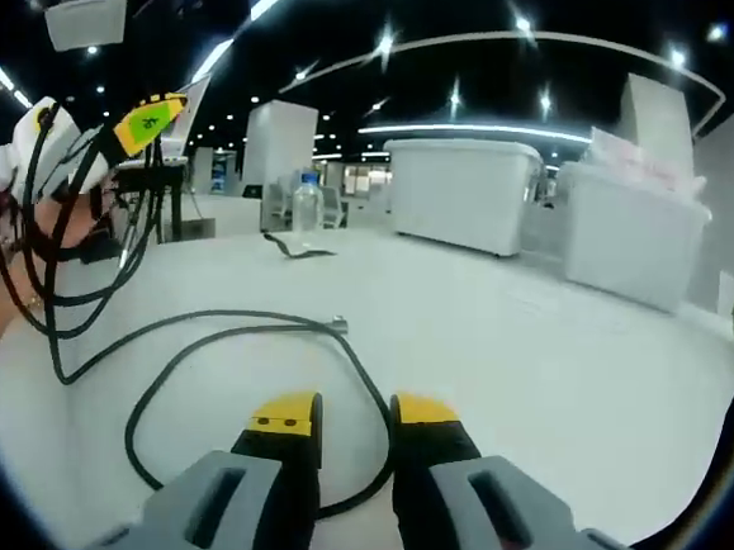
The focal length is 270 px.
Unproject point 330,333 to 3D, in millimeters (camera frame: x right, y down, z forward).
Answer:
(-28, 46, 202)

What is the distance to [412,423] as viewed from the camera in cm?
8.4

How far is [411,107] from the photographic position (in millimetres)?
4140

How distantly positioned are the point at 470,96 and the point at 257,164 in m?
3.809

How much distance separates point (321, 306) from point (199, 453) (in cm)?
18.7

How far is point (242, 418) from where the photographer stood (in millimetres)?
112

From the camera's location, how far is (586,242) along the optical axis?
404mm

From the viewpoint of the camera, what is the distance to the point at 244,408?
4.69 inches

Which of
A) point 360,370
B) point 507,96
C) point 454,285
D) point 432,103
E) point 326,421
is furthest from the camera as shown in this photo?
point 432,103

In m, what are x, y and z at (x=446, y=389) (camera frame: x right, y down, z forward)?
(0.051, 0.073, 0.155)

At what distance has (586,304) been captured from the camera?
32.5cm

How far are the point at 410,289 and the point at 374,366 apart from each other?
0.171 meters

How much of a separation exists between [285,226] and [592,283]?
158.87 inches

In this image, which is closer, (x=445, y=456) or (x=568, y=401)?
(x=445, y=456)

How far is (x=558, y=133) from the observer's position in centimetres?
308.1

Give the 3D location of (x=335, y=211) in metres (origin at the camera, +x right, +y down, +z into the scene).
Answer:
(-0.387, -0.784, 3.209)

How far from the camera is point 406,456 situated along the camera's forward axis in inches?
2.61

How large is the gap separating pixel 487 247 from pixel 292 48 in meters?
3.727

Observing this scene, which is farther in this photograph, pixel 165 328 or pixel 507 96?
pixel 507 96

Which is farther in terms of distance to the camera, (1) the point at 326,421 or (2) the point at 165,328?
(2) the point at 165,328

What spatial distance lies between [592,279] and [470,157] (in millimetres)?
393

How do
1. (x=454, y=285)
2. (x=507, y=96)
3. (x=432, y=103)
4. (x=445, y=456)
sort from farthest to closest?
(x=432, y=103)
(x=507, y=96)
(x=454, y=285)
(x=445, y=456)

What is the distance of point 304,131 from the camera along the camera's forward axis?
4.435 meters
